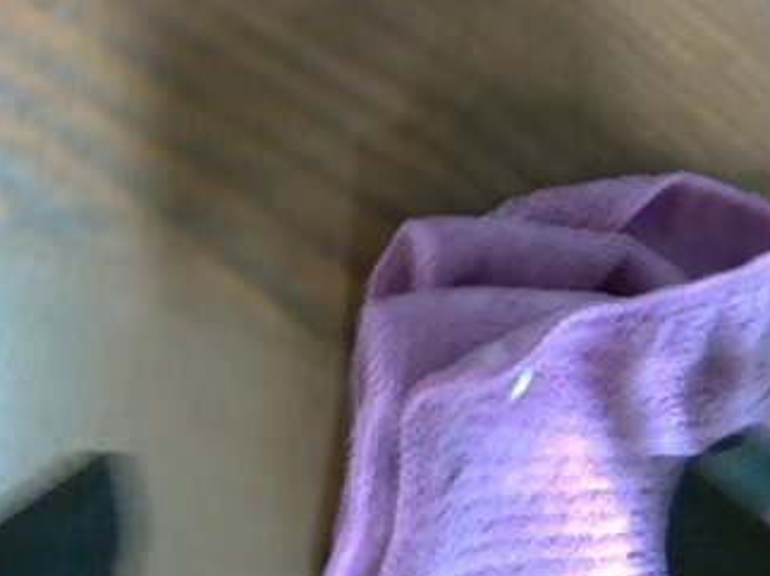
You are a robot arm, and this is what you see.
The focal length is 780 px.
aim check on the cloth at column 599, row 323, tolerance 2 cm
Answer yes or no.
No.
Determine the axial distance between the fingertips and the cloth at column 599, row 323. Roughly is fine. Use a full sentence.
The approach depth from the fingertips to the cloth at column 599, row 323 is about 6 cm.
